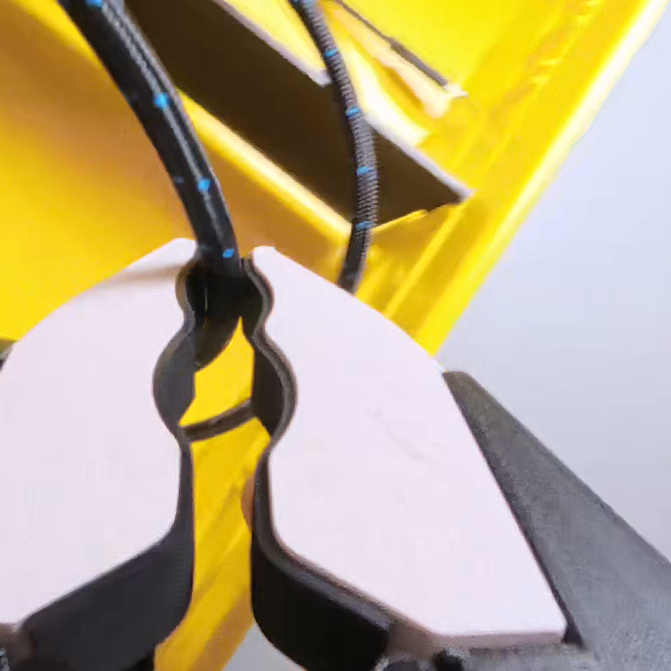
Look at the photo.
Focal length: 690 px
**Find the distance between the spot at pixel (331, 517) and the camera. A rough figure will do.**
3 inches.

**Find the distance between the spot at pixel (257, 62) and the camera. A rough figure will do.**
7 inches.

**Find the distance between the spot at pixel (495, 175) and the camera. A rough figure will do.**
7 inches.

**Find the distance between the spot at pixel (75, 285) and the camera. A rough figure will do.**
9 inches.

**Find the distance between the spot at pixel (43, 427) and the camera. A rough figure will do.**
3 inches.

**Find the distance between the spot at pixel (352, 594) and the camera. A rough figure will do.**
3 inches.

